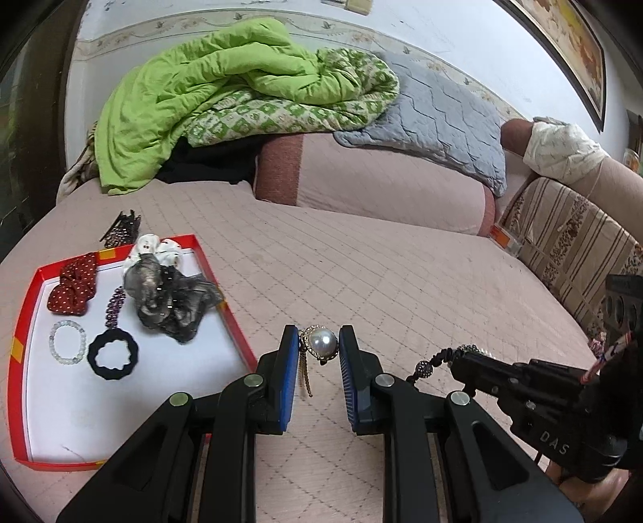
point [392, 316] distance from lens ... 12.5 in
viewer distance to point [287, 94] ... 19.2 in
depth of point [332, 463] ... 6.0 in
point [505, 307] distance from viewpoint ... 15.7 in
